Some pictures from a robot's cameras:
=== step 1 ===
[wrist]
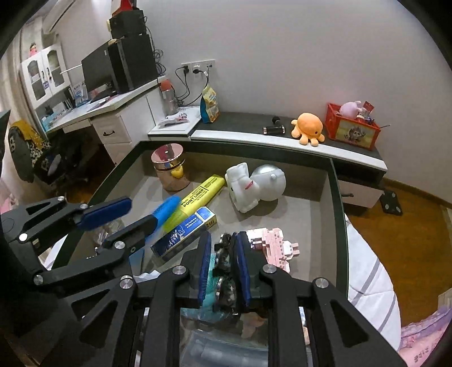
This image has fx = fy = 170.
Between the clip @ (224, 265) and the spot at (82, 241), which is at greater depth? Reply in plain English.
The spot at (82, 241) is more distant.
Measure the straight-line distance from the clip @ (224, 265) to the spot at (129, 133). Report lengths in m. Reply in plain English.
About 0.970 meters, straight-line.
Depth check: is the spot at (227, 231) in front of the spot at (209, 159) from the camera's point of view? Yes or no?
Yes.
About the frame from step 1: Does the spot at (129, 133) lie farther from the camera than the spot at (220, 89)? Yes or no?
No.
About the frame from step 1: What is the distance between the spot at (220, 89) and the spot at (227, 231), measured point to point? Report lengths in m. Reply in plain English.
Just about 1.093 meters.
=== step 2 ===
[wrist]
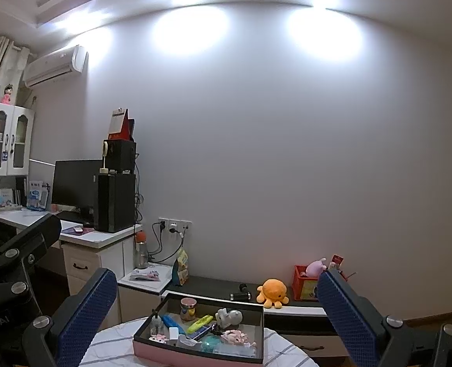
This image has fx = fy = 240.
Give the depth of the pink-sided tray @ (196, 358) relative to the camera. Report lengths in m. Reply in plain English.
Looks like 0.381 meters.
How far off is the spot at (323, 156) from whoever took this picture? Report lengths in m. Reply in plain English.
Roughly 1.470 meters from the viewpoint.
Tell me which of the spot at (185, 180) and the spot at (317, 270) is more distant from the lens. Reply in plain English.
the spot at (185, 180)
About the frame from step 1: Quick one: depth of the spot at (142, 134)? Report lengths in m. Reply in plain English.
Its depth is about 0.933 meters.
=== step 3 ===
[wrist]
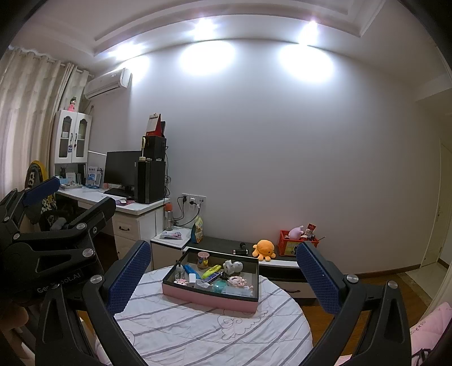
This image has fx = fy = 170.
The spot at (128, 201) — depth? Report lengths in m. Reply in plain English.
It's 1.374 meters away.
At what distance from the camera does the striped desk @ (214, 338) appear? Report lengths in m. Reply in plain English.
0.301 meters or so.
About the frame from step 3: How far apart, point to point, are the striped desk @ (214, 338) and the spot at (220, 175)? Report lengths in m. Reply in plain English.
That's roughly 1.345 meters.
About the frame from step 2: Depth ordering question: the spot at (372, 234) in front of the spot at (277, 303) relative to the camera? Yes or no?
No.
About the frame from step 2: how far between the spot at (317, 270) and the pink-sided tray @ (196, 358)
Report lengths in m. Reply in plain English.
Best guess: 1.128 meters.
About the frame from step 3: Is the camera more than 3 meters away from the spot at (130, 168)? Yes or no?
No.
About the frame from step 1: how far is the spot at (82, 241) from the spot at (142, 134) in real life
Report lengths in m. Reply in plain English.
Somewhere around 0.938 meters.
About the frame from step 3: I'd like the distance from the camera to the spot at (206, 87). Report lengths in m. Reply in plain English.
That's 1.464 meters.
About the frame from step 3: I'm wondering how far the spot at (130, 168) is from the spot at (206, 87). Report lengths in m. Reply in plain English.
About 1.091 meters.
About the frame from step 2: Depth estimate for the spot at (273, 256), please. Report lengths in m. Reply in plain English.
About 1.514 meters.
